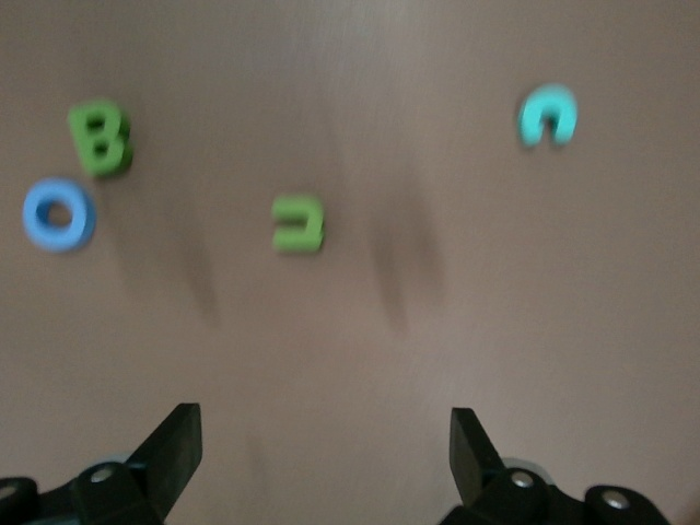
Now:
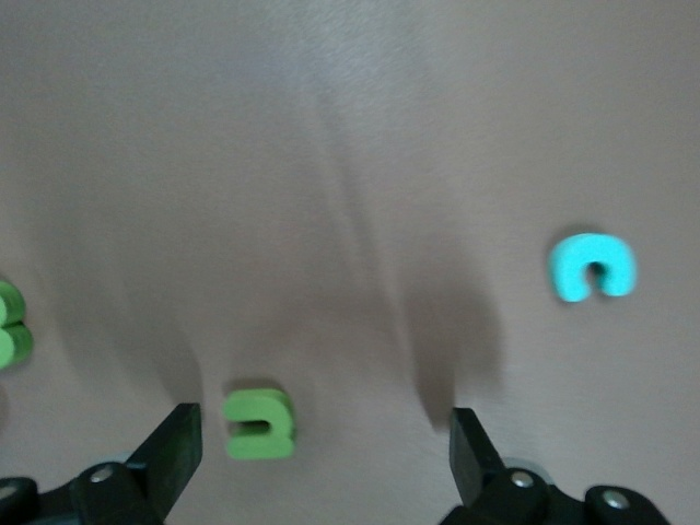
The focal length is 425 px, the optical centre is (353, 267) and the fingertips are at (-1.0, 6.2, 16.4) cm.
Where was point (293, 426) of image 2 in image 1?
[323, 223]
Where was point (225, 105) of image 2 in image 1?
out of view
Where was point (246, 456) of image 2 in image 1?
[286, 246]
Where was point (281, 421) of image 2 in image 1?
[314, 220]
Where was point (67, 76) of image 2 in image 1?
out of view
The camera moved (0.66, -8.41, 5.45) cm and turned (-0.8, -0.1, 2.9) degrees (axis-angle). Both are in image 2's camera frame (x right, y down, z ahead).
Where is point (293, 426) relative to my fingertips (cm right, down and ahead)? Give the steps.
Match in image 1: (323, 223)
Lens distortion: small
Without the rotation = (323, 223) rotated by (0.8, 0.1, -2.9) degrees = (321, 219)
Disparity in y = 219 - 426 = -207 px
Pixels from centre = 219 - 267 = -48 px
Depth = (focal length * move down - pixels from centre * move ahead) / disparity = (425 * (-8.41) - (-48) * 5.45) / (-207) = (-3574.25 - (-261.6)) / (-207) = -3312.65 / (-207) = 16.0 cm
Right of the camera = (x - centre x) * depth / focal length = (293 - 353) * 16.0 / 425 = -2.3 cm
Down from the camera = (y - centre y) * depth / focal length = (426 - 267) * 16.0 / 425 = 6.0 cm
From the fingertips = (right, down, depth) - fingertips = (-2.3, 6.0, 16.0) - (-1.0, 6.2, 16.4) = (-1.3, -0.2, -0.4) cm
Between the fingers? yes
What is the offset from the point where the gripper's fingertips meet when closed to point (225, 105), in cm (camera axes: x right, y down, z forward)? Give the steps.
Match in image 1: out of view, so can't triangulate
Depth by eye: about 14.6 cm
Right of the camera = (x - centre x) * depth / focal length = (225 - 353) * 14.6 / 425 = -4.4 cm
Down from the camera = (y - centre y) * depth / focal length = (105 - 267) * 14.6 / 425 = -5.6 cm
From the fingertips = (right, down, depth) - fingertips = (-4.4, -5.6, 14.6) - (-1.0, 6.2, 16.4) = (-3.4, -11.8, -1.8) cm
Between the fingers? no
